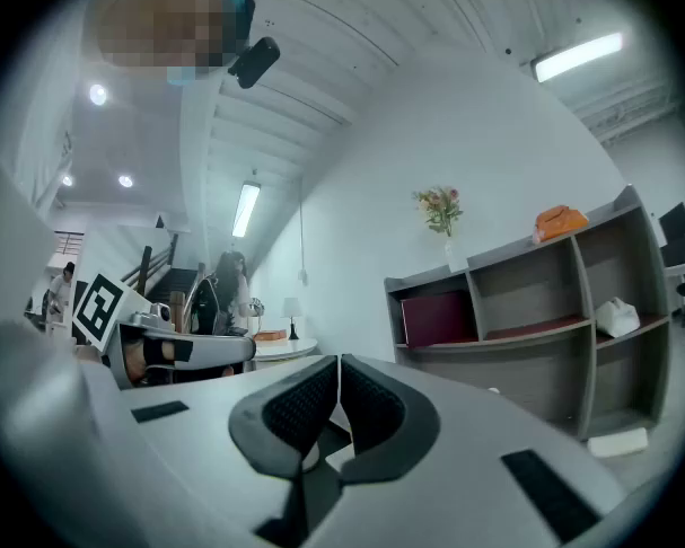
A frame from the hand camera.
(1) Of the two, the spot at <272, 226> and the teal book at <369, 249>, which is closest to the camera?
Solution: No teal book in view
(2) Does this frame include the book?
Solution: Yes
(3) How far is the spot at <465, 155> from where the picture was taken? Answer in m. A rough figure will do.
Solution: 0.6
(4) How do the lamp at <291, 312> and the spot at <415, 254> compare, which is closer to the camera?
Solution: spot at <415, 254>
